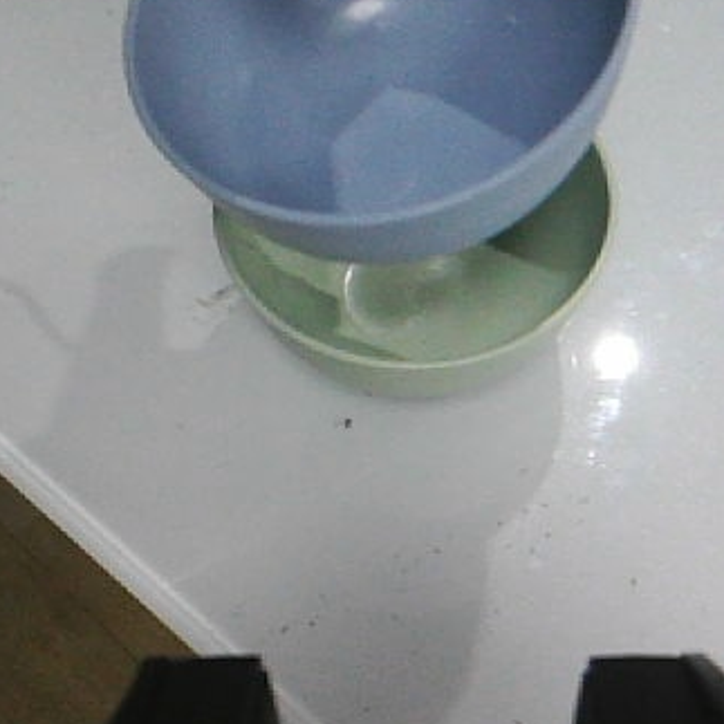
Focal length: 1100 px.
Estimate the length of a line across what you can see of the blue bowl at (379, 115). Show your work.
Actual span ≈ 12.4 cm
Edge pixels: (133, 96), (608, 96)
Span in pixels = 608 − 133 = 475 px
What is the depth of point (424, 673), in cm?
35.2
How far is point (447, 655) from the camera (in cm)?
35.4
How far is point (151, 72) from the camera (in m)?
0.309
